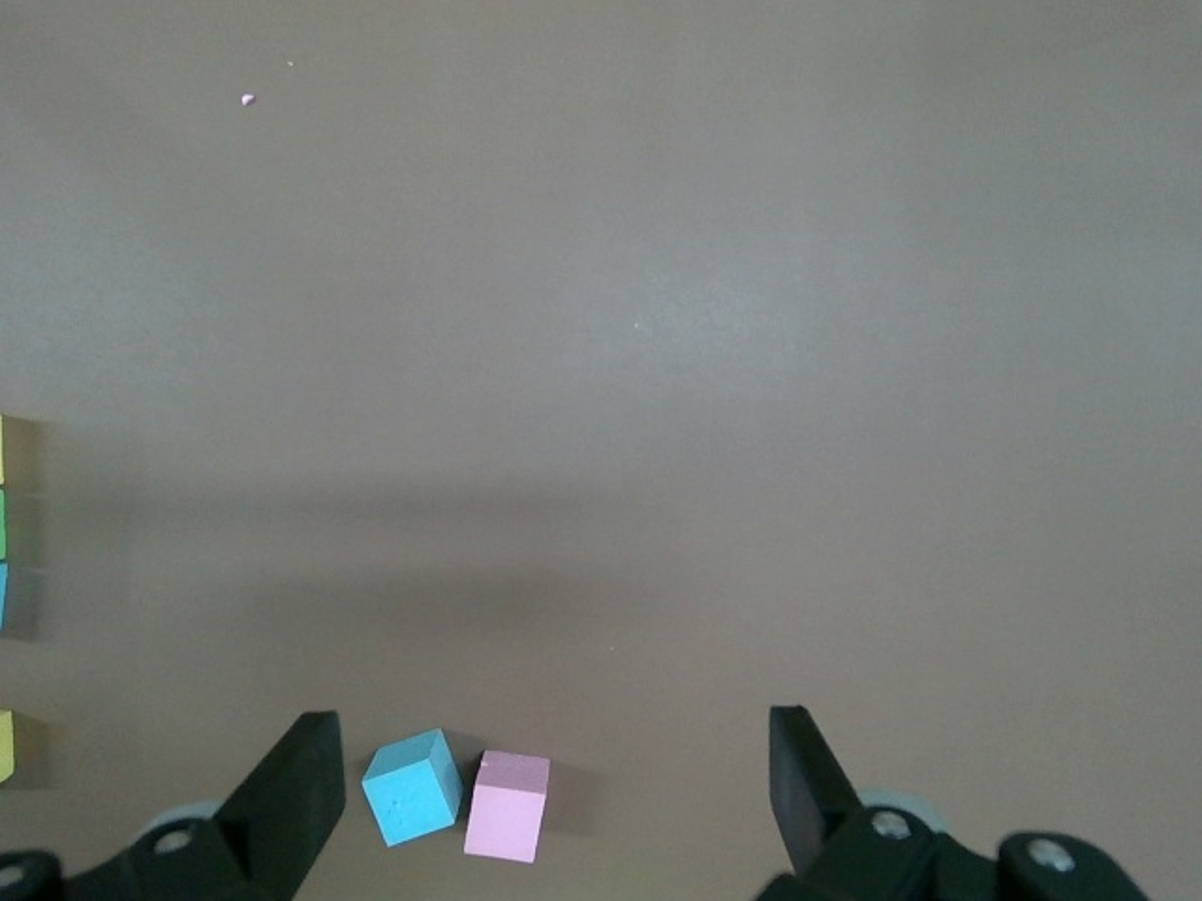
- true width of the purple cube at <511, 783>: 5.9 cm.
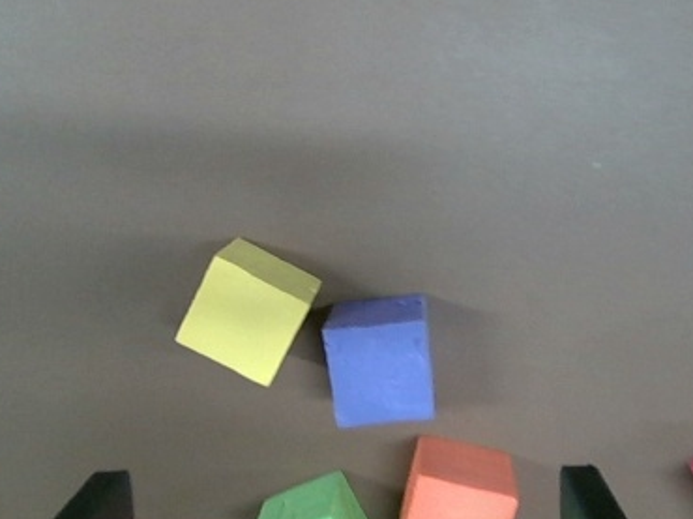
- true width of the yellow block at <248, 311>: 6.1 cm.
